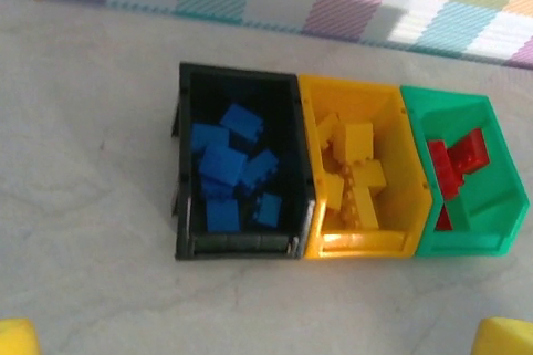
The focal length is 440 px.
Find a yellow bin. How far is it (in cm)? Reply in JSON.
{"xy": [333, 102], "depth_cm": 47.7}
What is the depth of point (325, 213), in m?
0.448
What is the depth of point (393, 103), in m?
0.472
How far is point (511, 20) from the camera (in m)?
0.617
